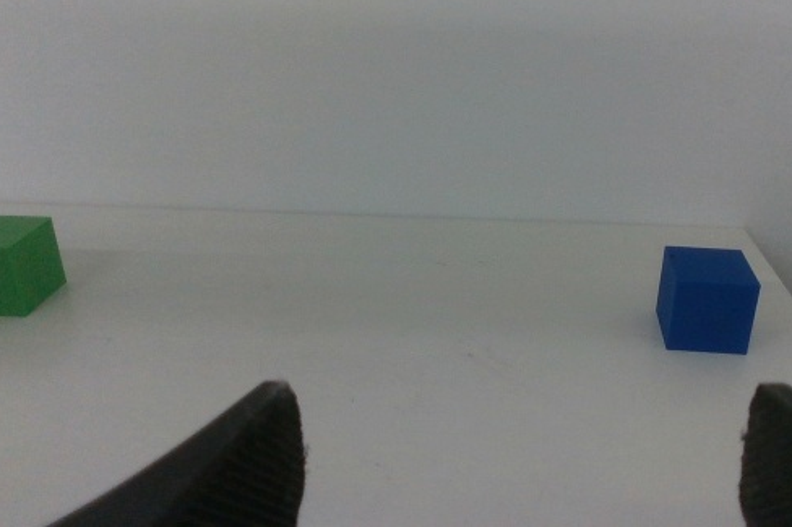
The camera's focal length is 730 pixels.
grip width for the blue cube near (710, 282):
6.3 cm
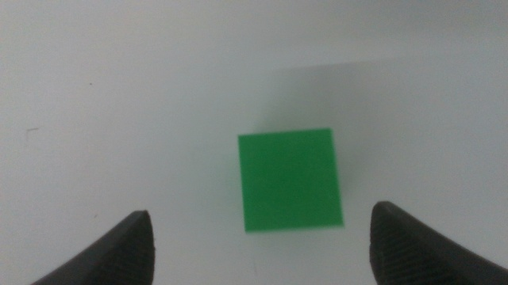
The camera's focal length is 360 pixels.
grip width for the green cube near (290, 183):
5.0 cm
